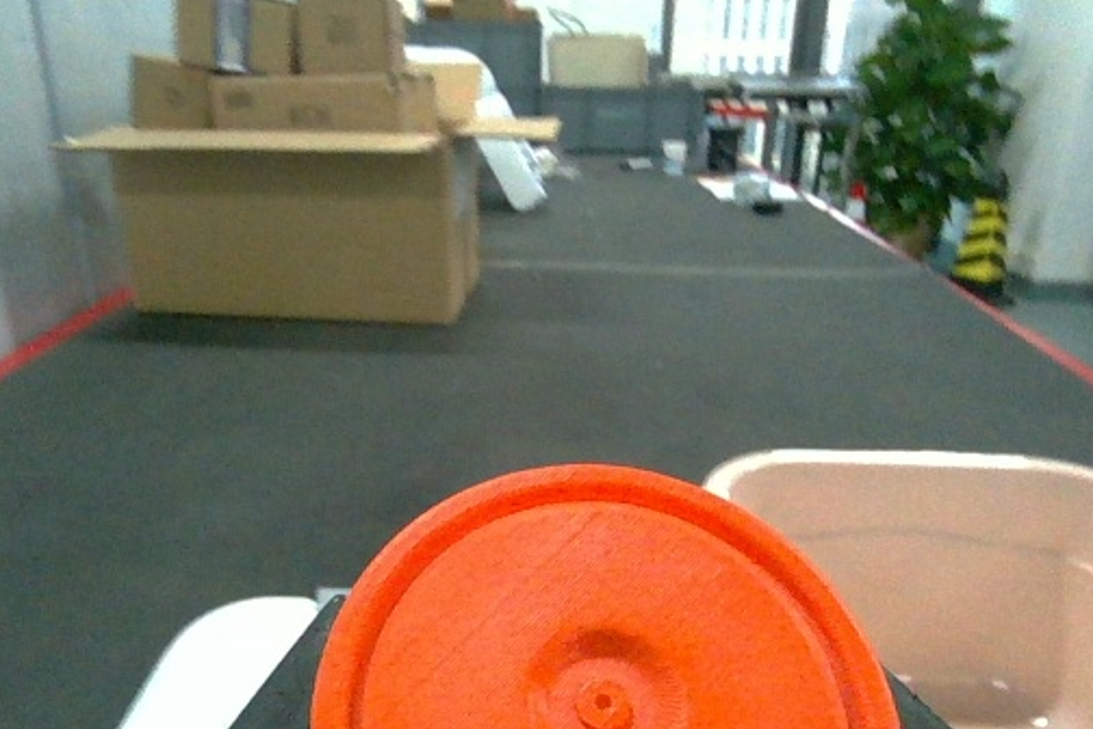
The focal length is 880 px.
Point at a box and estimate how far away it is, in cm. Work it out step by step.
Position in the image: (350, 29)
Edges: (298, 32), (404, 32)
Size in pixels = 404 − 298 = 106 px
Physical size ≈ 13.3 cm
Distance from the camera = focal length × physical size ÷ size in pixels = 880 × 13.3 ÷ 106 = 110.4 cm
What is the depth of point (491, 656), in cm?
6.8
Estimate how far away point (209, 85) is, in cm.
111.9
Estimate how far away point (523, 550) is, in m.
0.071
